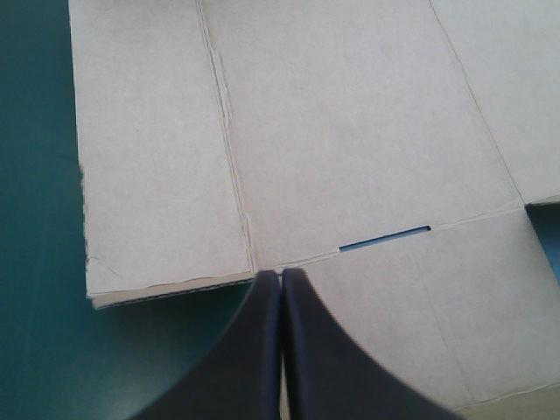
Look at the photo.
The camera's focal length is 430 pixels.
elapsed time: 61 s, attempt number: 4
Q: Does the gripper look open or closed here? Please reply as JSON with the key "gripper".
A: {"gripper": "closed"}
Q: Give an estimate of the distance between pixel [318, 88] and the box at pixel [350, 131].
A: ~4.1 cm.
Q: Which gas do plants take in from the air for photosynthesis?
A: Carbon dioxide
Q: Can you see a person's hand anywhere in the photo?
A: No, there is no person's hand in view.
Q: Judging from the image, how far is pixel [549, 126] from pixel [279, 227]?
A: ~19.1 cm.
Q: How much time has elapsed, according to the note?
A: The elapsed time is 61 seconds.
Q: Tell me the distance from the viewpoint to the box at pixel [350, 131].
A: ~30.2 cm.
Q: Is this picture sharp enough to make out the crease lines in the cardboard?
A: Yes, the crease lines in the cardboard are clearly visible.
